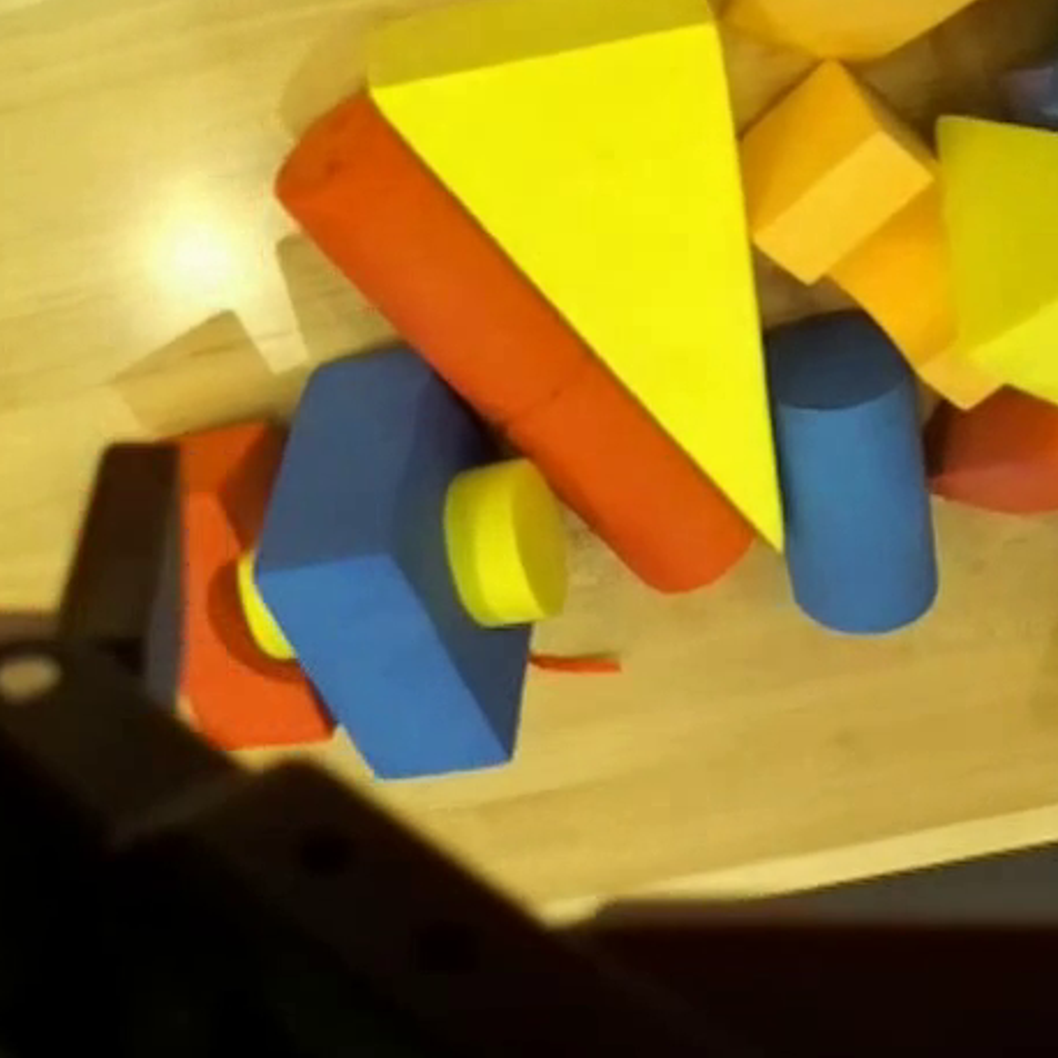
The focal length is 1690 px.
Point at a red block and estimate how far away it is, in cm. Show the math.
Pixel: (513, 349)
Endpoints: (464, 396), (557, 313)
Size in pixels = √((557 − 464)² + (396 − 313)²) = 125 px
True size ≈ 3.1 cm
Depth = focal length × true size ÷ size in pixels = 1690 × 3.1 ÷ 125 = 41.9 cm
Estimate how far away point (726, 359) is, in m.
0.39
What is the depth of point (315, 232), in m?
0.39
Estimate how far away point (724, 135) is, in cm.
36.2
